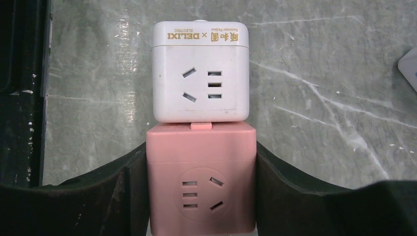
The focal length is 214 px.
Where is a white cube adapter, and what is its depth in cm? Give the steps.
Position in the image: (199, 73)
Endpoints: (200, 20), (200, 121)
Apparent size = 121 - 20 = 101 px
Actual size ≈ 5.7 cm
Distance = focal length * actual size / apparent size = 214 * 5.7 / 101 = 12.1 cm
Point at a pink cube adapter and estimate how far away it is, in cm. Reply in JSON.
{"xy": [202, 182], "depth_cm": 11.0}
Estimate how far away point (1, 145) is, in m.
0.164
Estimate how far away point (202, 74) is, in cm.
11.9
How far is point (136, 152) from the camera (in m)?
0.115
